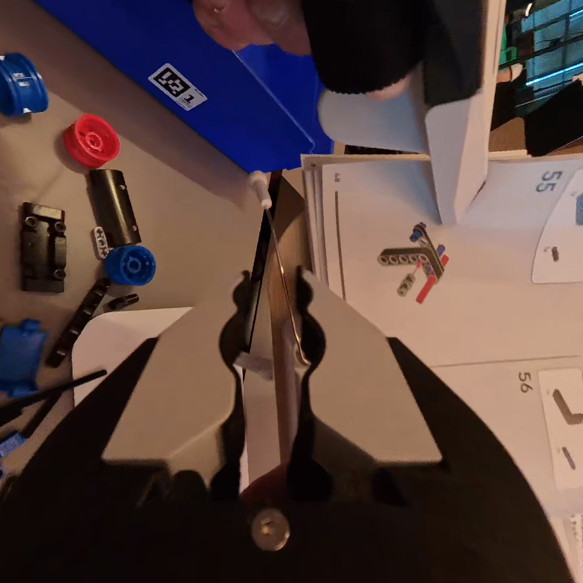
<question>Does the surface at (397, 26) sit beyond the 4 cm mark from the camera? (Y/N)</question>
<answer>Y</answer>
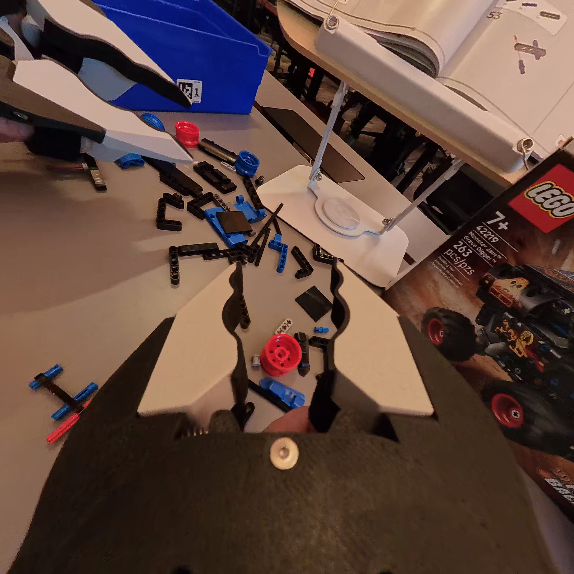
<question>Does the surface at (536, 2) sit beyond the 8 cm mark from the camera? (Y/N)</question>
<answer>Y</answer>
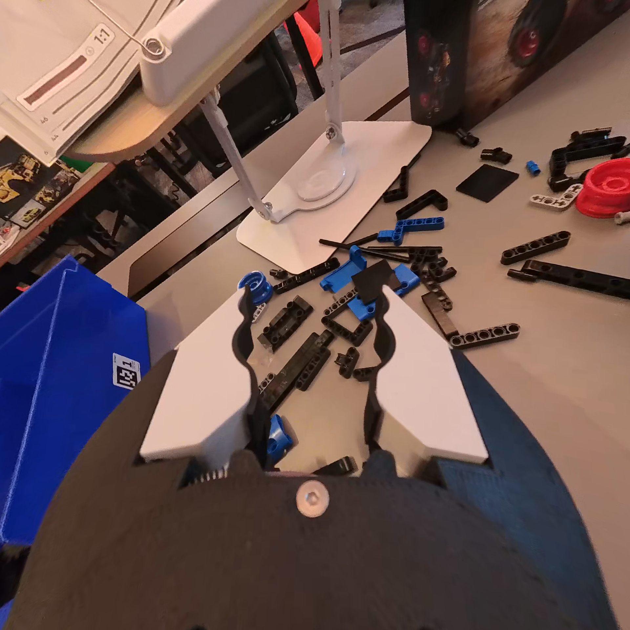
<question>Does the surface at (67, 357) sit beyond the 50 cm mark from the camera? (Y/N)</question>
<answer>N</answer>
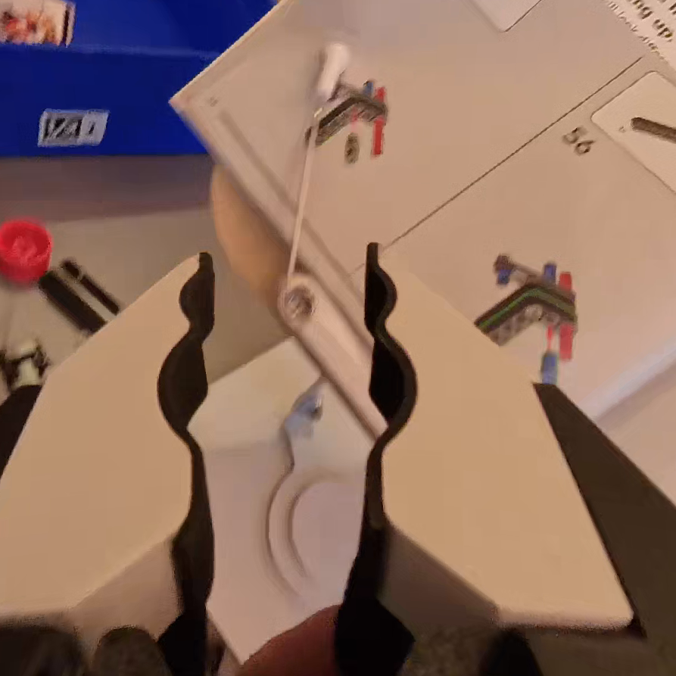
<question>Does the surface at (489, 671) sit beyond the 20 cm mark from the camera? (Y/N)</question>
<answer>N</answer>
